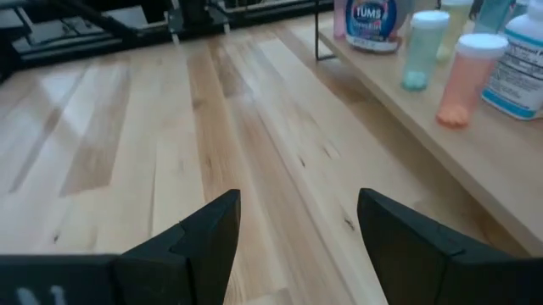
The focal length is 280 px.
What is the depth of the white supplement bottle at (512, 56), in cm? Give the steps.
Physical size ≈ 6.9 cm
Opposite edges: (512, 19), (512, 115)
Size in the image = 115 - 19 = 96 px
Distance = focal length × physical size / size in the image = 280 × 6.9 / 96 = 20.1 cm
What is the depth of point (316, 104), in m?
0.335
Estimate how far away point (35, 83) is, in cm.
47.0
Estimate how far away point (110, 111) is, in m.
0.371
